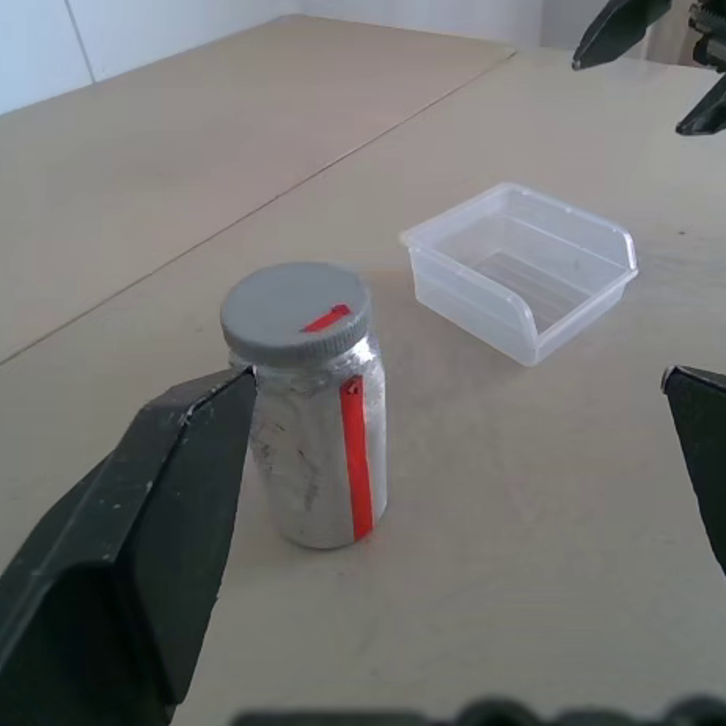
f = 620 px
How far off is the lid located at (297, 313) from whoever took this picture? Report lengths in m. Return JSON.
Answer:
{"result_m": 0.196}
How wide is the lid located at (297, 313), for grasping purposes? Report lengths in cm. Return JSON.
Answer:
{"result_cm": 4.6}
